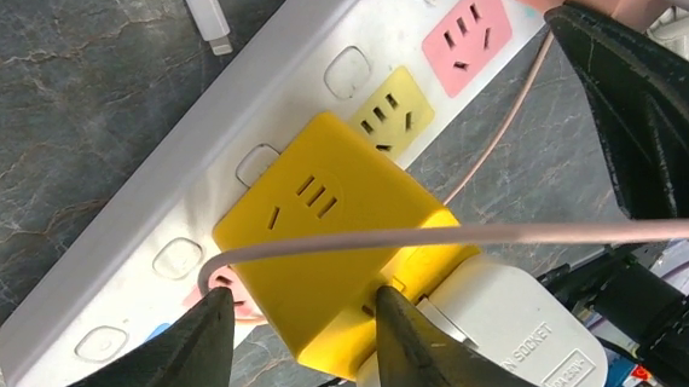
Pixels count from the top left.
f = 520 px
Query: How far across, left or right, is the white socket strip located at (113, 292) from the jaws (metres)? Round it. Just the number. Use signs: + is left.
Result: 0.06
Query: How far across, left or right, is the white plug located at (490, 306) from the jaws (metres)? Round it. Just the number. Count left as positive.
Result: -0.05
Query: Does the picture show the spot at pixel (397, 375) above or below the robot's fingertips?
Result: below
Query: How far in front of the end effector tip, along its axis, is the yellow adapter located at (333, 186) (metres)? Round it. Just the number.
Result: 0.03
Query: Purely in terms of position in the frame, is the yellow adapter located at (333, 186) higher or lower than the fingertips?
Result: higher
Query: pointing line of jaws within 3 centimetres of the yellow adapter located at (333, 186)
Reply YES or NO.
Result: YES
